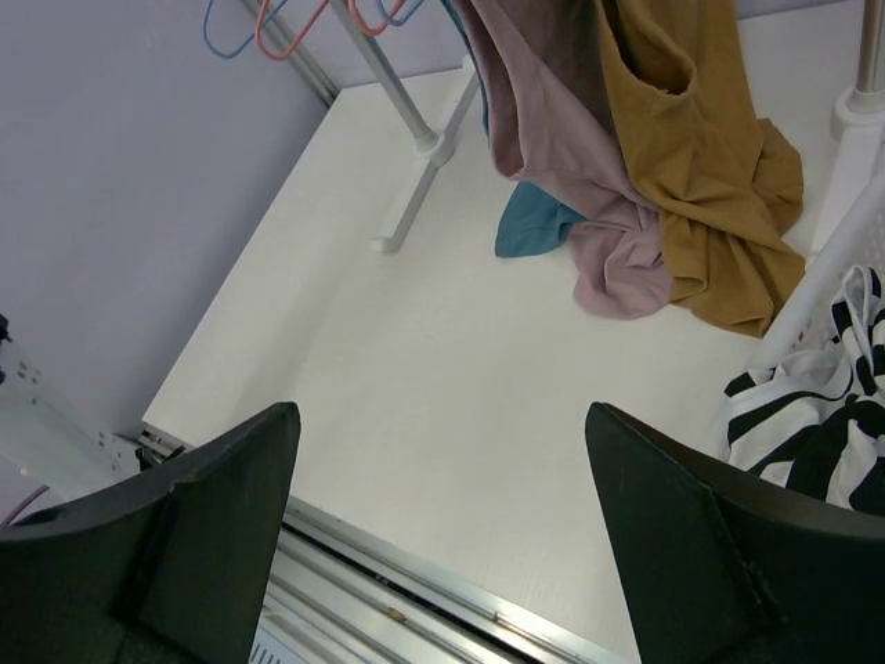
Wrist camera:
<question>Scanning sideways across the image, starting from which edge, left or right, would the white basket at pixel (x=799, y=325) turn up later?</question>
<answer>Left.</answer>
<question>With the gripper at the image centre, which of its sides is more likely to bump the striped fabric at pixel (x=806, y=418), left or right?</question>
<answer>Right.</answer>
